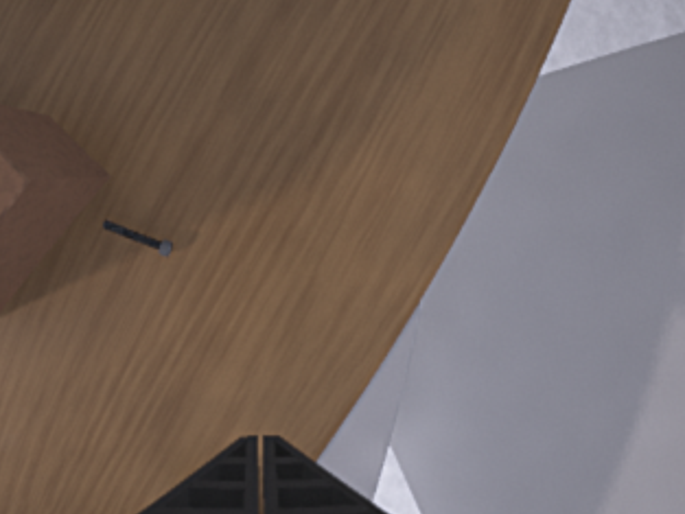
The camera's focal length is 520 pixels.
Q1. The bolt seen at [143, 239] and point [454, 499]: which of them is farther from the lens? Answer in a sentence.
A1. Point [454, 499] is further away.

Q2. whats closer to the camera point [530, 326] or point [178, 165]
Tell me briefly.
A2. Point [178, 165], it seems.

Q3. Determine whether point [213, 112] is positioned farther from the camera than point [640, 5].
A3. Nope

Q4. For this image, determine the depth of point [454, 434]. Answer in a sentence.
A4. Its depth is about 91.4cm.

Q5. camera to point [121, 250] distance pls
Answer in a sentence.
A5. The depth is 19.0cm.

